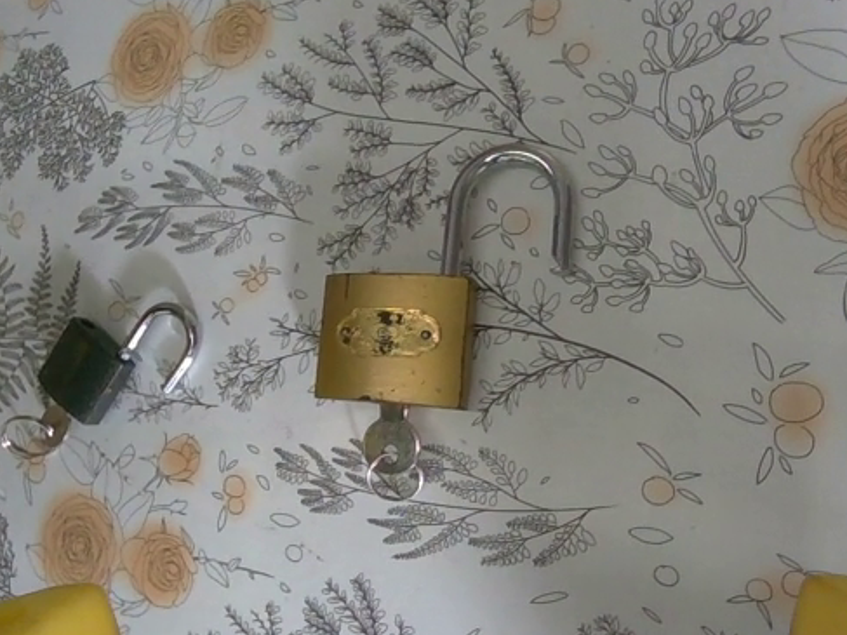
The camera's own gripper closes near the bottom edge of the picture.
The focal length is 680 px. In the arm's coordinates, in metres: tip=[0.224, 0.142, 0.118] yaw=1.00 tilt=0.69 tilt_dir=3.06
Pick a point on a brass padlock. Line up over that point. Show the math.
Brass padlock: pixel (393, 340)
Going straight down, the gripper lands at: (588, 537)
Error right in the picture ≈ -0.050 m
Error up in the picture ≈ 0.057 m
Picture right, in the arm's axes = (cos(yaw), sin(yaw)) = (cos(1.00), sin(1.00)) = (0.540, 0.841)
Picture up, in the arm's axes = (-sin(yaw), cos(yaw)) = (-0.841, 0.540)
Move = error right × picture right + error up × picture up = -0.050 × (0.540, 0.841) + 0.057 × (-0.841, 0.540) = (-0.075, -0.011) m
Target = tip + move = (0.224, 0.142) + (-0.075, -0.011) = (0.149, 0.131) m
Length of the move = √((-0.075)² + (-0.011)²) = 0.076 m
Lined up before the move (within 0.02 m)? 0.076 ≥ 0.02, so no
